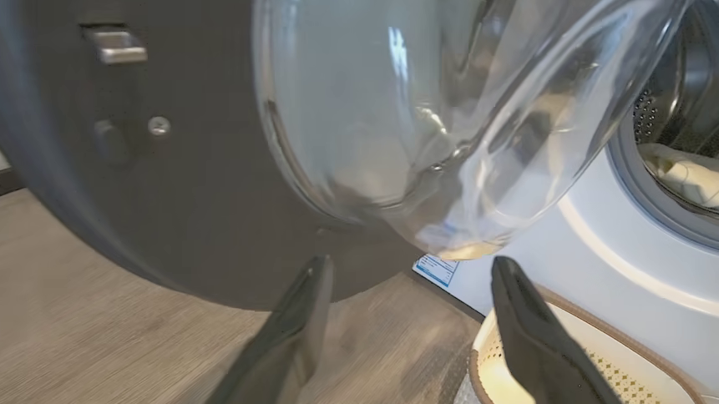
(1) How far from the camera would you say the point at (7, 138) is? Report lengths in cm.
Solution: About 14.0 cm.
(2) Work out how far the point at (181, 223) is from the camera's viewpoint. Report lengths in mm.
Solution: About 184 mm.
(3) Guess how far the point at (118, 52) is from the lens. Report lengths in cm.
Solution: About 13.1 cm.
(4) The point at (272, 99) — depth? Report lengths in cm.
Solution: About 17.8 cm.
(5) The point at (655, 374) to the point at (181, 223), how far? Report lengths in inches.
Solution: About 22.8 in.
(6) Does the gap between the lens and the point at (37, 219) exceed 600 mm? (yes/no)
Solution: Yes.
